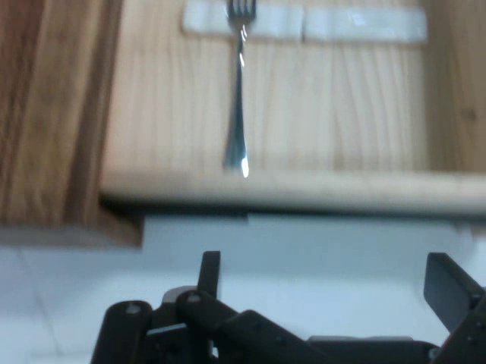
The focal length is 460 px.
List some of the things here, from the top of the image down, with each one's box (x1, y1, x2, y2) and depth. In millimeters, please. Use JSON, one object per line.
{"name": "silver fork", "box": [224, 0, 257, 177], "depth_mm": 440}
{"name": "wooden drawer", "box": [102, 0, 486, 217], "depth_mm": 417}

